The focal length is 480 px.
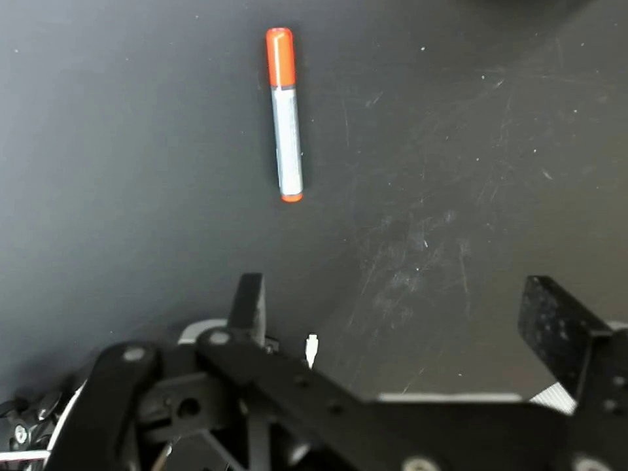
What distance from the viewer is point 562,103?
421 millimetres

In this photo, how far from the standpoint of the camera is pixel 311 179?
402mm

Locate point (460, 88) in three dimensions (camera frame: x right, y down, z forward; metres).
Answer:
(0.118, -0.119, 0.391)

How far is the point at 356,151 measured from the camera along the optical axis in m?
0.399

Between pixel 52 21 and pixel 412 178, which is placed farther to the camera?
pixel 412 178

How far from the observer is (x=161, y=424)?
11.1 cm

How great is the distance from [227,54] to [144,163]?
10.3cm

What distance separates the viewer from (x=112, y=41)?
1.041 feet

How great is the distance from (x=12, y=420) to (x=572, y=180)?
56.7 cm

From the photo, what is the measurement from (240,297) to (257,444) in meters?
0.048

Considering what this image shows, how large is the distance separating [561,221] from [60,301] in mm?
480

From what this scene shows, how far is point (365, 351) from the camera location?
52.3cm

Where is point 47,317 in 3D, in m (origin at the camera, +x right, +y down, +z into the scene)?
(-0.230, 0.071, 0.411)

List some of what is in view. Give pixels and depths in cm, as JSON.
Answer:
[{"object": "marker", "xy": [287, 140], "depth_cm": 36.2}]

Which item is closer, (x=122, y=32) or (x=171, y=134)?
(x=122, y=32)

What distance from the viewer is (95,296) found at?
16.24 inches

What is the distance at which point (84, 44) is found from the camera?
0.314 m

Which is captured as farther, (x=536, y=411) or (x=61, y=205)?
(x=61, y=205)
